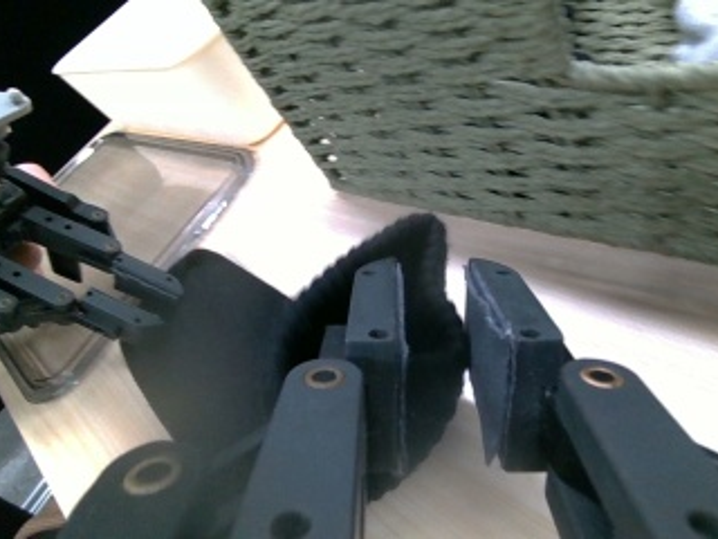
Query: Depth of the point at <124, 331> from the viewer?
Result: 244mm.
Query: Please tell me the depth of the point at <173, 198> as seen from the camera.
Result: 368mm.
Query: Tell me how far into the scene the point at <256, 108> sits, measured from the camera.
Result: 338mm.
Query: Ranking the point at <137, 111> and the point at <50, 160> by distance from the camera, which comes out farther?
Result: The point at <50, 160>.
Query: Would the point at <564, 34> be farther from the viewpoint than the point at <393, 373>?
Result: Yes.
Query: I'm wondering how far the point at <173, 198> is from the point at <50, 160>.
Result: 1032mm.
